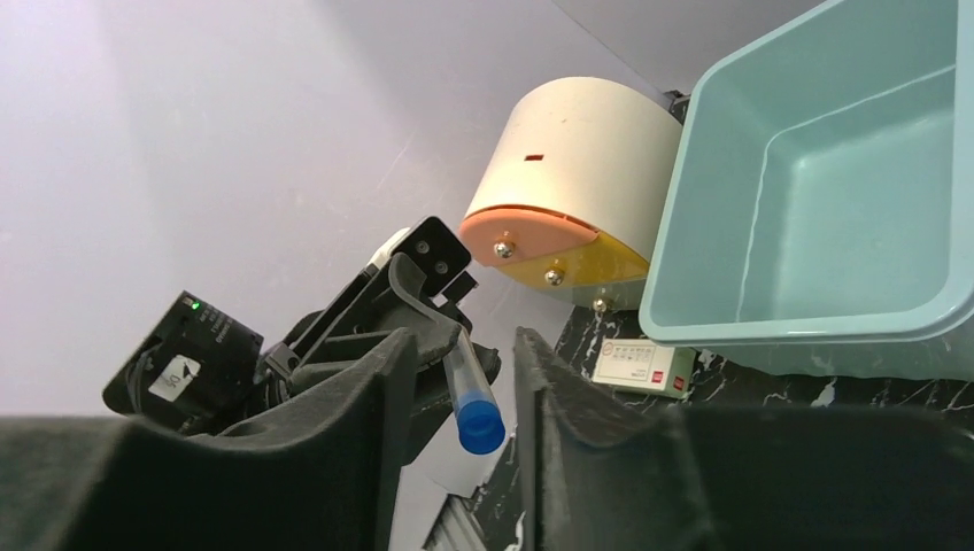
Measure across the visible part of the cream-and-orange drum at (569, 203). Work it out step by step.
Physical size ≈ 25.5 cm
Endpoints: (540, 291), (610, 82)
Size in pixels = sqrt((610 - 540)^2 + (291 - 82)^2) = 220 px
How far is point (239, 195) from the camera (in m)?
0.62
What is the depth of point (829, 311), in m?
0.43
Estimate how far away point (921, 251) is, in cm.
38.7
